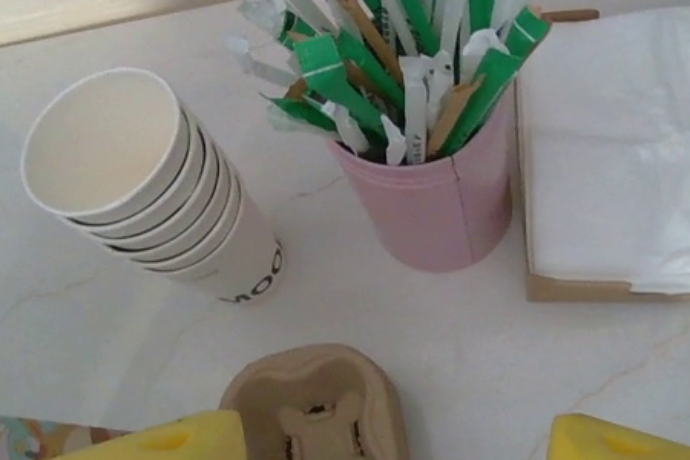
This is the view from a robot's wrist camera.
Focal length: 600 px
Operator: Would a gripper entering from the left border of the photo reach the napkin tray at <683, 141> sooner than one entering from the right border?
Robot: no
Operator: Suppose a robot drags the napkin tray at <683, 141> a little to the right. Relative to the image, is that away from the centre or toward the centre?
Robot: away from the centre
